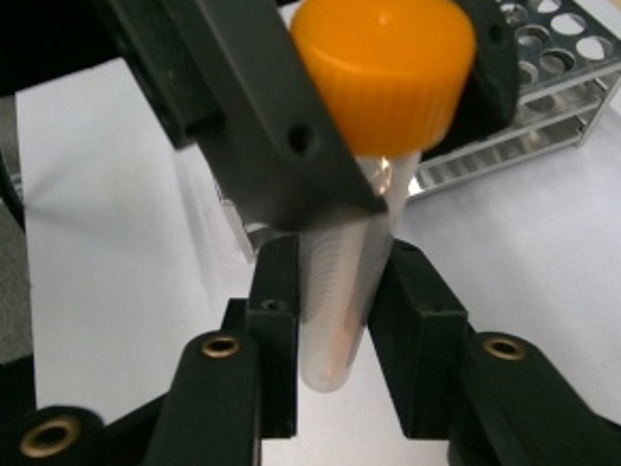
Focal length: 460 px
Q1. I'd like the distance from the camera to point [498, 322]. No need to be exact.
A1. Around 27 centimeters.

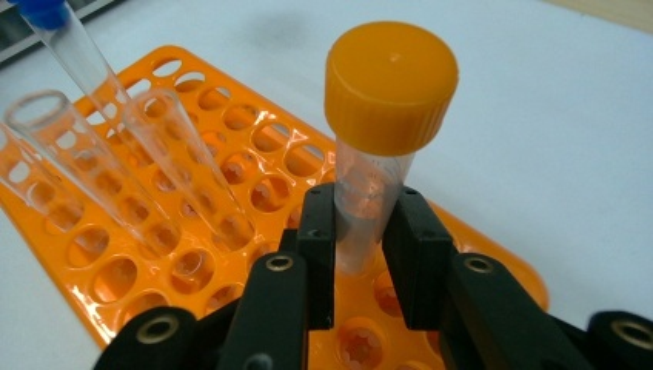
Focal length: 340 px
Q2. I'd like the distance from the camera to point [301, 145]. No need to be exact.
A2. Around 16 centimeters.

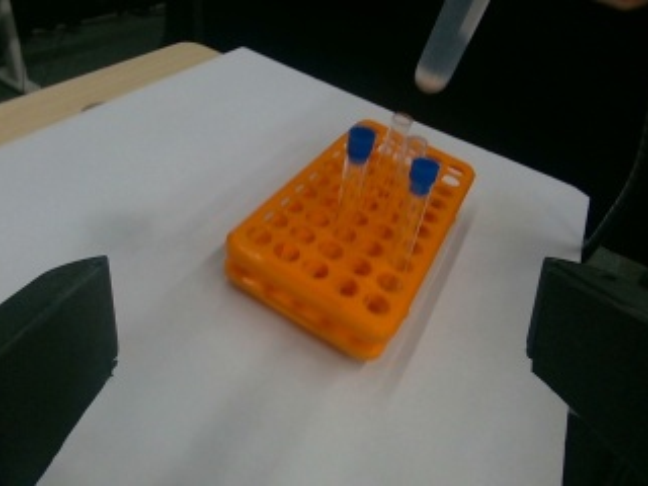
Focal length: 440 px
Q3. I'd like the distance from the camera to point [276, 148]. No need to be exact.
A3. Around 47 centimeters.

